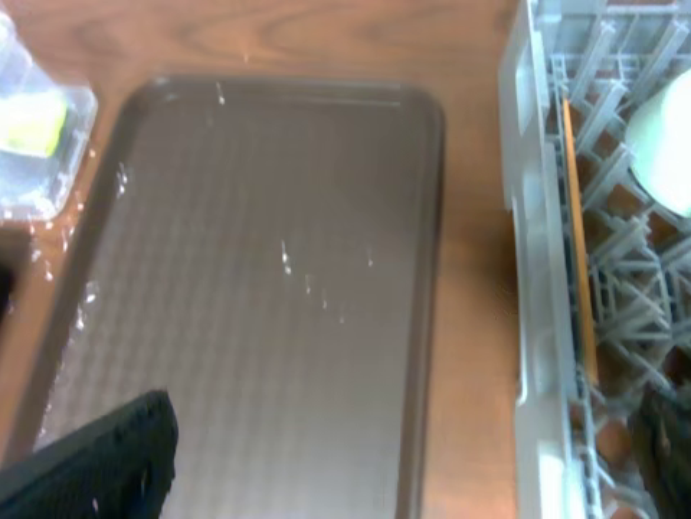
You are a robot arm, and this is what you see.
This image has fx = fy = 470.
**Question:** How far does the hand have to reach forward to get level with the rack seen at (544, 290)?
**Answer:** 18cm or so.

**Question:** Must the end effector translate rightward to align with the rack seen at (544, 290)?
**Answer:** yes

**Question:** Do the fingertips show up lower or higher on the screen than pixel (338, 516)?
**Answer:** In the picture, the fingertips appear higher than pixel (338, 516).

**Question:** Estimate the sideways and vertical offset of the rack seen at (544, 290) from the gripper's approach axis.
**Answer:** You'd move 9cm right and 6cm down.

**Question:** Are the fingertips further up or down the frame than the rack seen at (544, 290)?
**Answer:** In the frame, the fingertips appear further down.

